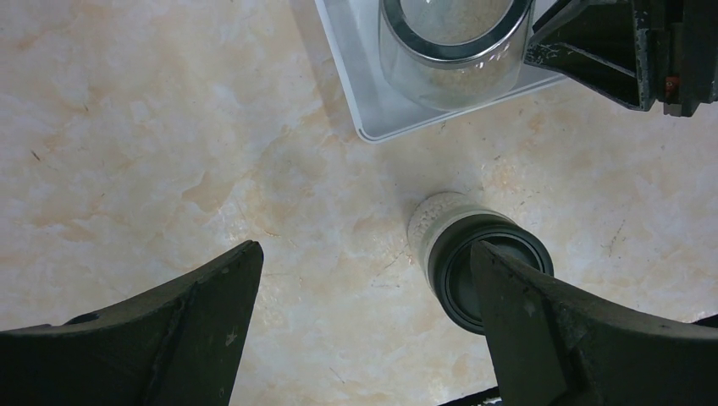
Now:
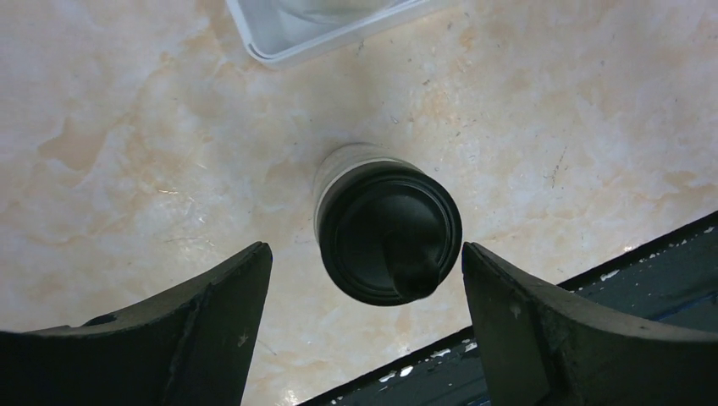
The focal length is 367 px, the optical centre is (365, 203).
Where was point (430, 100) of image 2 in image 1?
[499, 173]
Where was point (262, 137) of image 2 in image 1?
[354, 195]
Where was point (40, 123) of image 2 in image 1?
[187, 174]
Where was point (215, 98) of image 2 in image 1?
[320, 162]
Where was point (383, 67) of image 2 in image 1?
[461, 143]
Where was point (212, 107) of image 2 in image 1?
[317, 169]
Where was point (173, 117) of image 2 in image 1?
[286, 176]
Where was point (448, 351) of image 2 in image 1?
[500, 399]
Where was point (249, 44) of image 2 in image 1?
[359, 128]
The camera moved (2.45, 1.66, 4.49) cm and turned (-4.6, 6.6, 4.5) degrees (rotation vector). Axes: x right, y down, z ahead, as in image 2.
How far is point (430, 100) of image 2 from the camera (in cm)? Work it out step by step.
In image 1: (499, 173)
Lens distortion: small
Corrected for the turn = (499, 173) rotated by (4.6, -6.6, -4.5) degrees = (450, 136)
Disparity in y = 136 - 100 = 36 px
Pixels from centre = 136 - 203 = -67 px
Depth = (focal length * move down - pixels from centre * move ahead) / disparity = (367 * 1.66 - (-67) * 4.49) / 36 = (609.22 - (-300.83)) / 36 = 910.05 / 36 = 25.3 cm
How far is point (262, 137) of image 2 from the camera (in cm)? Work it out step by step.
In image 1: (354, 195)
Lens distortion: small
Corrected for the turn = (354, 195) rotated by (4.6, -6.6, -4.5) degrees = (309, 168)
Disparity in x = 309 - 262 = 47 px
Pixels from centre = 309 - 365 = -56 px
Depth = (focal length * move right - pixels from centre * move ahead) / disparity = (367 * 2.45 - (-56) * 4.49) / 47 = (899.15 - (-251.44)) / 47 = 1150.59 / 47 = 24.5 cm
